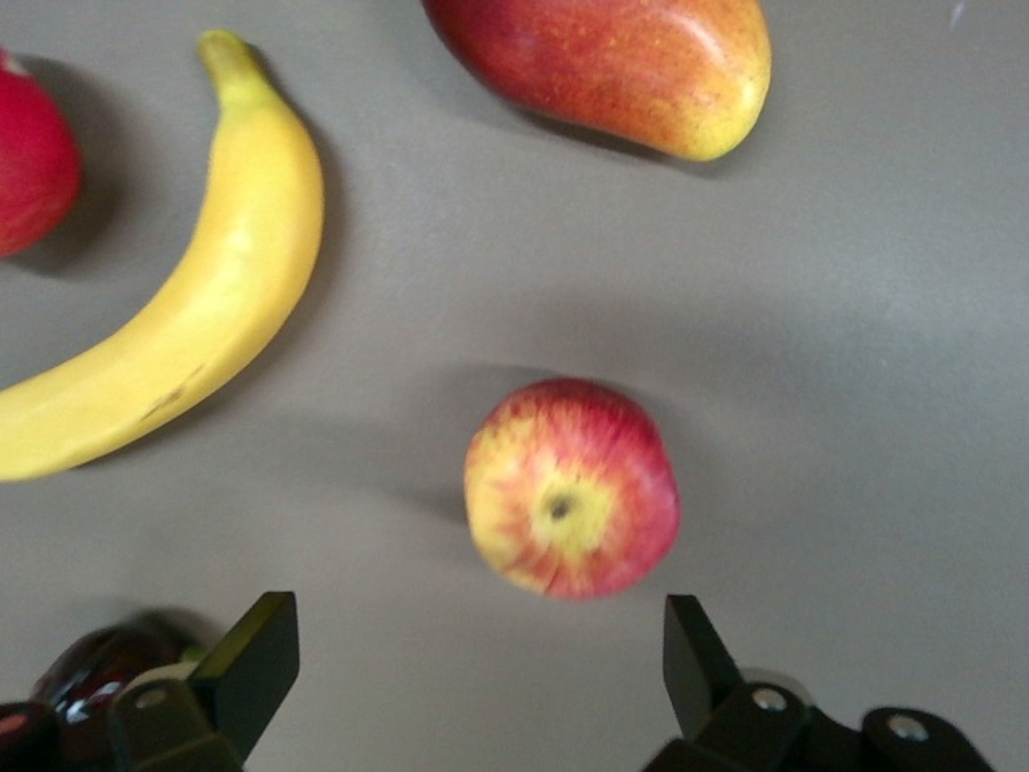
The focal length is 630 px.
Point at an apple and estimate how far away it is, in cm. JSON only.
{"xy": [573, 486], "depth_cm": 19.2}
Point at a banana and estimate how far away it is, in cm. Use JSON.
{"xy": [195, 306], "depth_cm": 20.9}
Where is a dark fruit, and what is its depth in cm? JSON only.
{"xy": [89, 682], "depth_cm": 23.1}
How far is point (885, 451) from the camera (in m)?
0.247
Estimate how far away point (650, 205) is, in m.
0.232
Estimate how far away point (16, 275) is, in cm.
24.6
